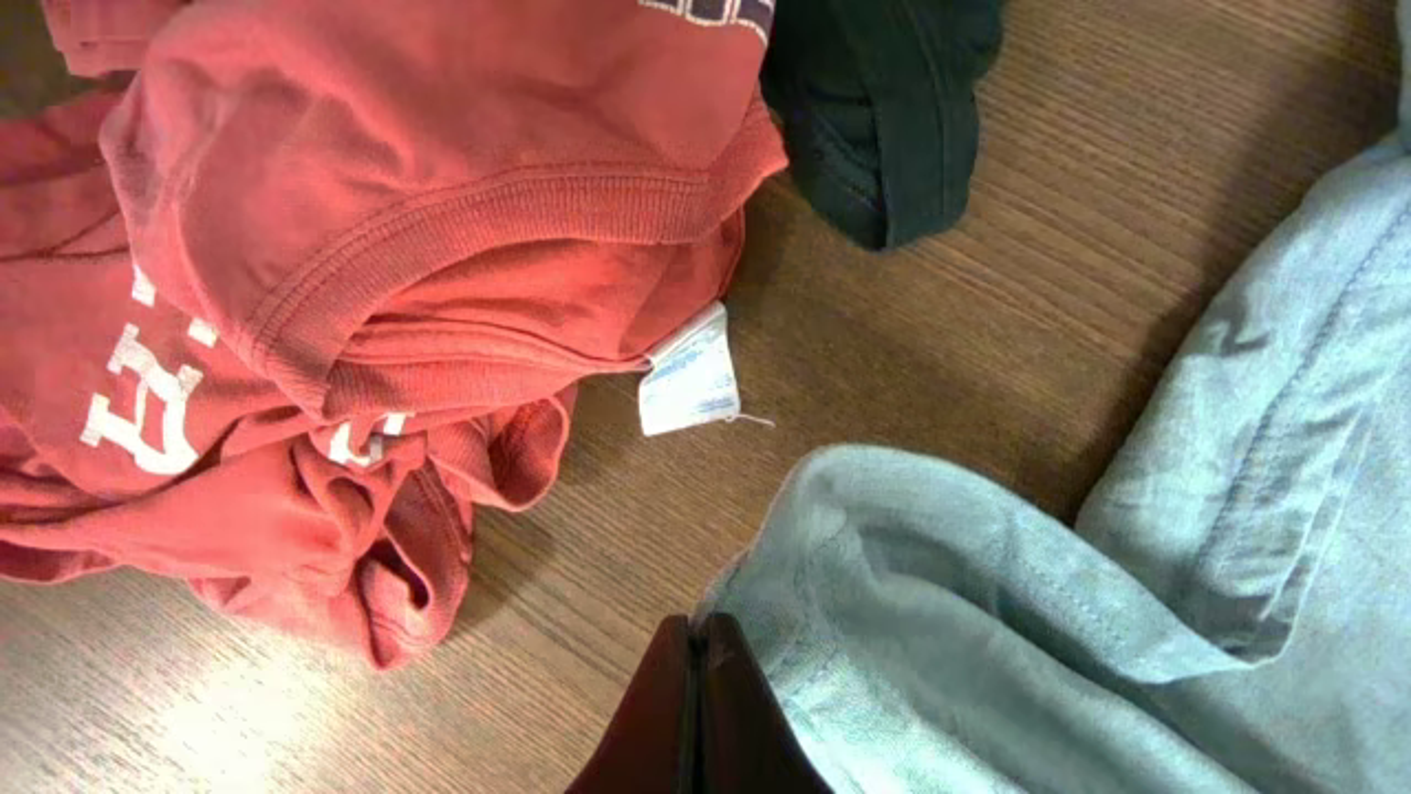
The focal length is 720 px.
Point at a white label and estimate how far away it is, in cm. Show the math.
Location: (688, 393)
Opposite edges: (638, 407), (732, 368)
Span in the image = √((732 − 638)² + (407 − 368)²) = 102 px
Real span ≈ 3.2 cm
Depth = focal length × real span / span in the image = 720 × 3.2 / 102 = 22.6 cm
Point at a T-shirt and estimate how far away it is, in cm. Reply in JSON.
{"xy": [993, 640], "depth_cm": 19.0}
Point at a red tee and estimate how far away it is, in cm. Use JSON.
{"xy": [397, 221], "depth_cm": 17.6}
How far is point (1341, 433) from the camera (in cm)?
19.2
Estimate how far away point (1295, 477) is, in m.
0.194
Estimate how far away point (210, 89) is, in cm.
18.0
